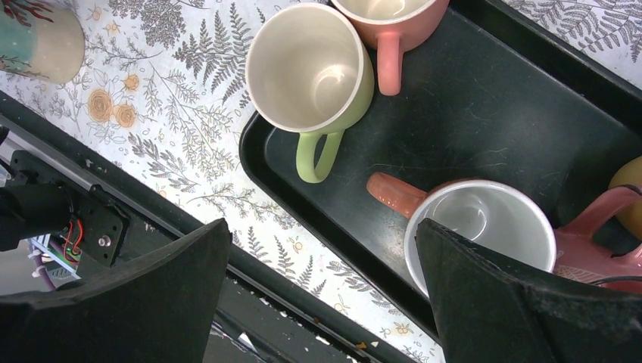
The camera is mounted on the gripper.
**Answer with one object name: which is farther from the gripper's fingertips, the black tray at column 509, row 113 or the pink mug at column 395, row 24?**
black tray

**Compare the green-handled mug at column 308, row 68 and the teal patterned cup: which one is farther from the gripper's fingertips?**
teal patterned cup

